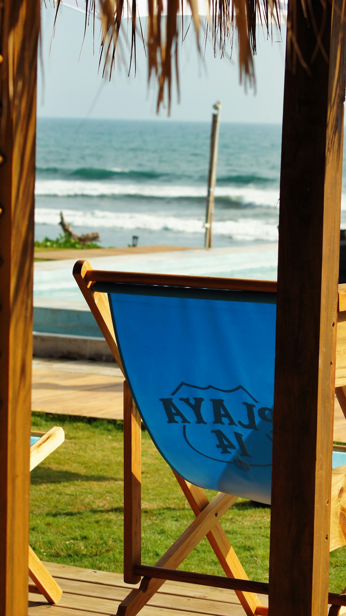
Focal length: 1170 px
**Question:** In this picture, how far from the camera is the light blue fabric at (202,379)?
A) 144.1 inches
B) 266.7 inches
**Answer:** A

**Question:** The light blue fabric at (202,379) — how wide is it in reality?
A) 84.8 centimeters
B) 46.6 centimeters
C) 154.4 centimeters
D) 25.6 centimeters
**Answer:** B

